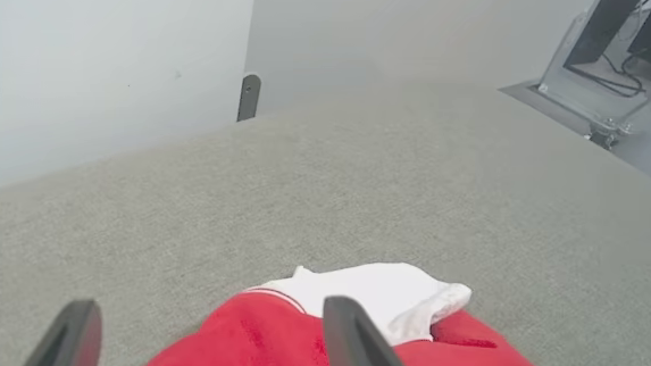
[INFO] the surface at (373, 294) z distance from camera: 31.4 centimetres.
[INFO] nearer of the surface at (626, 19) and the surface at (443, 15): The surface at (443, 15).
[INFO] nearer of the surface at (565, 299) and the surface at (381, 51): The surface at (565, 299).
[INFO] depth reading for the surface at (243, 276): 34.8 centimetres.
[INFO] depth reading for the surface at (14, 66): 53.4 centimetres.
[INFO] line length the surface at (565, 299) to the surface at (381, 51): 71.3 centimetres.
